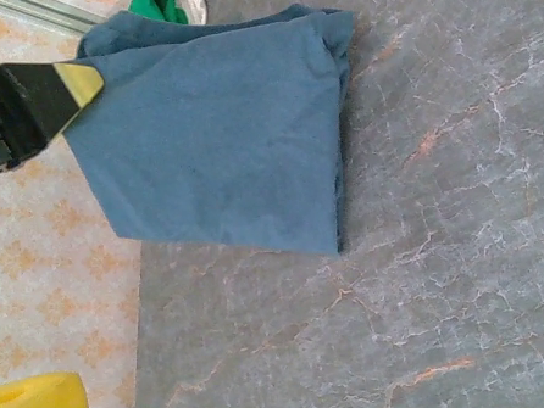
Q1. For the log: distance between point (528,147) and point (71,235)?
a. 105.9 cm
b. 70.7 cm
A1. b. 70.7 cm

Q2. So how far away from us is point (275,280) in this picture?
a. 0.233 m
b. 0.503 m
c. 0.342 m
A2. b. 0.503 m

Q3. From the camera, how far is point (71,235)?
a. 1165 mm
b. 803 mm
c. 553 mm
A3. b. 803 mm

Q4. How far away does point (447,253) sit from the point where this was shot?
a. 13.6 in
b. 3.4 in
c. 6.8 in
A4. a. 13.6 in

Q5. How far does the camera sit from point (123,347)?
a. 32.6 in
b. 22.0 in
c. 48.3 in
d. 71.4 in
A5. a. 32.6 in

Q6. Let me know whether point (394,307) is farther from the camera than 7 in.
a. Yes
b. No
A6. a. Yes

